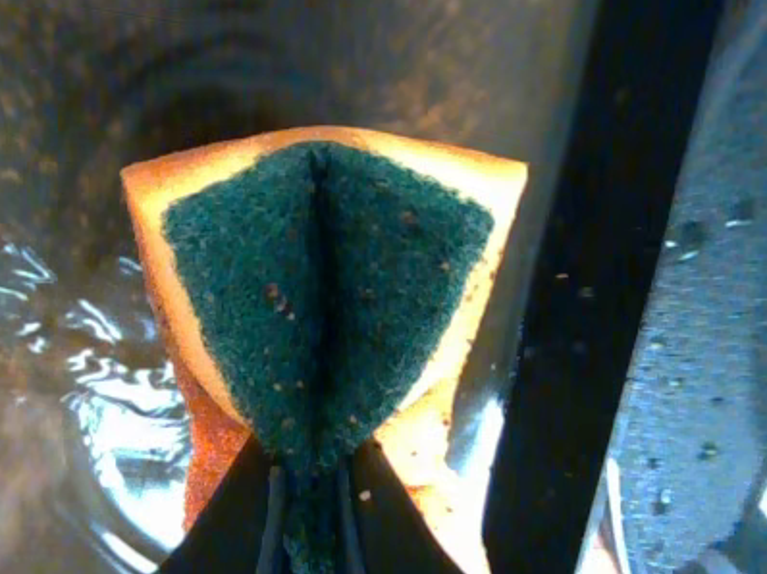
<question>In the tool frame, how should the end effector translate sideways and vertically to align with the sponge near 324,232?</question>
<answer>right 0.3 centimetres, up 3.5 centimetres</answer>
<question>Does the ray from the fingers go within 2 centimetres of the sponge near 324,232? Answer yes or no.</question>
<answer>no</answer>
